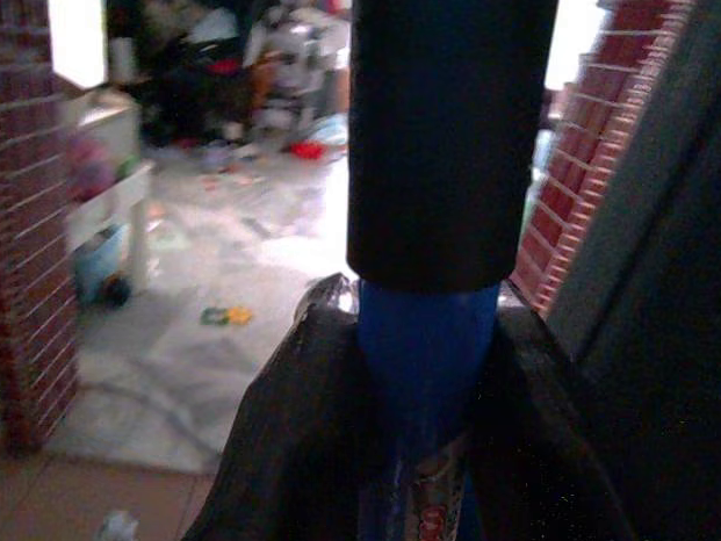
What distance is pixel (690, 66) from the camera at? about 64.1 cm
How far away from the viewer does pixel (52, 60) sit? about 76.3 cm
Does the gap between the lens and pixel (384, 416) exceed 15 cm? no
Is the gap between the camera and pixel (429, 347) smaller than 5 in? yes
